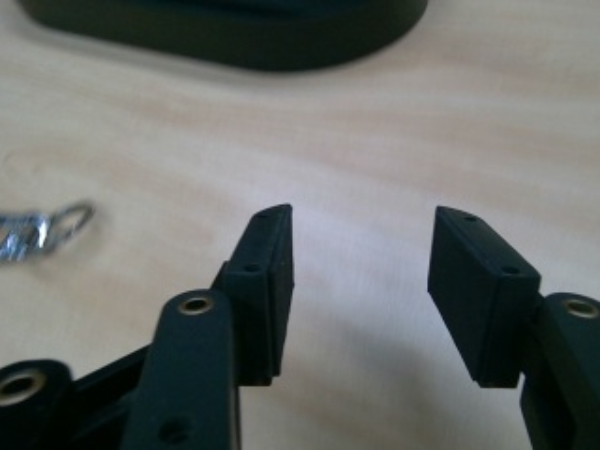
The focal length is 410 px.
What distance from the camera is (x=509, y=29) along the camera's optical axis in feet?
0.680

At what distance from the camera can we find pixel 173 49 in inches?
9.07

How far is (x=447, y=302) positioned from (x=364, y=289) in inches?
2.09

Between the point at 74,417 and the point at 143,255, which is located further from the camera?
the point at 143,255

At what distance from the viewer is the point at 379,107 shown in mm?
188

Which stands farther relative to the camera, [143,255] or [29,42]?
[29,42]

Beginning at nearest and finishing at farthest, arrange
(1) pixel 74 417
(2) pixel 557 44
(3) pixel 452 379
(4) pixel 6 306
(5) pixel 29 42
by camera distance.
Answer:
1. (1) pixel 74 417
2. (3) pixel 452 379
3. (4) pixel 6 306
4. (2) pixel 557 44
5. (5) pixel 29 42

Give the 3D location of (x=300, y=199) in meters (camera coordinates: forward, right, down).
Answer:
(0.166, 0.001, -0.010)

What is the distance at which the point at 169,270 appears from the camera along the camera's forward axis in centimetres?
15.8

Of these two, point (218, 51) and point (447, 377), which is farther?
point (218, 51)

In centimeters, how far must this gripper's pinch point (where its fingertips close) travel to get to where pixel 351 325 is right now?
3.5

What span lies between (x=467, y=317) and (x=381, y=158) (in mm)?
104

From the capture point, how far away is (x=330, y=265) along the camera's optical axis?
14.8 centimetres

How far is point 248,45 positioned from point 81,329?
0.146m

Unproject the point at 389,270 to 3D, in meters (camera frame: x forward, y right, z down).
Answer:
(0.143, 0.032, 0.016)

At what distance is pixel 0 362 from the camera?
5.82 inches

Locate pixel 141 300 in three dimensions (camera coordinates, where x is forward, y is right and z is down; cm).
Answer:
(15.2, -5.7, 2.8)

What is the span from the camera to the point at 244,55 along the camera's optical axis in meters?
0.209

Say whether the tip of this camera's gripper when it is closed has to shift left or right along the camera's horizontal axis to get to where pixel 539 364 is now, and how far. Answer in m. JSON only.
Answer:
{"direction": "right", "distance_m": 0.023}

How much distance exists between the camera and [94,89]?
231 mm

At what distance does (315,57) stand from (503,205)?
116mm

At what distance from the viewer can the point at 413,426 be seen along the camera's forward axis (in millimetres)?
115

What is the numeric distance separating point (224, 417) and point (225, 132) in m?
0.165

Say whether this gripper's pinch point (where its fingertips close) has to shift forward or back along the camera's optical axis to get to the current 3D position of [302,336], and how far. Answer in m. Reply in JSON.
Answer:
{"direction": "forward", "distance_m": 0.024}

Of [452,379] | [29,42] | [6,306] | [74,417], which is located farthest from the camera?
[29,42]

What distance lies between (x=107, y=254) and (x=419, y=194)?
0.412 ft

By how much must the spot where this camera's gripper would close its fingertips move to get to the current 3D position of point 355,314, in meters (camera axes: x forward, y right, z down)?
(0.025, 0.002, 0.023)
